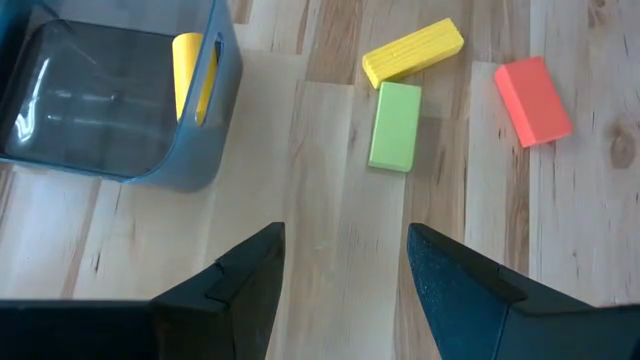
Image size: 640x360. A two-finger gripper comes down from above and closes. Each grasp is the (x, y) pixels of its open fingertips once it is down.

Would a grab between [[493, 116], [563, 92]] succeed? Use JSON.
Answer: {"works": true}

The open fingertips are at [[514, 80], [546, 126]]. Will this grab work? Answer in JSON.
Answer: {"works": false, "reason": "too_narrow"}

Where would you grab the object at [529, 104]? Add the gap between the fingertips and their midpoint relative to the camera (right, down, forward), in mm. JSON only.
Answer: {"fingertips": [[495, 114], [562, 95]], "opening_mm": 52, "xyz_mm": [151, -57, 234]}

